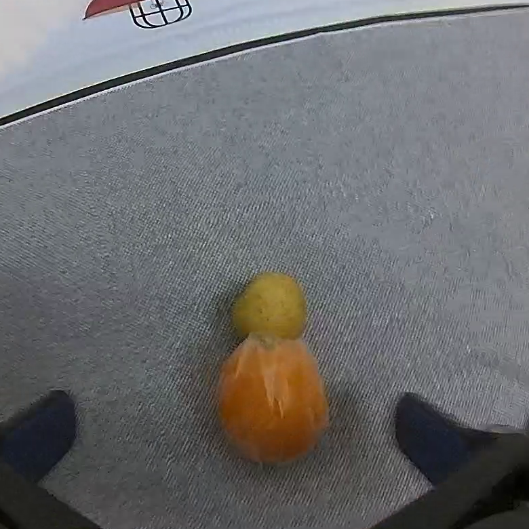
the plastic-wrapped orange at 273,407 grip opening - 3 cm
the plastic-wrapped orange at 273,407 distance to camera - 15 cm
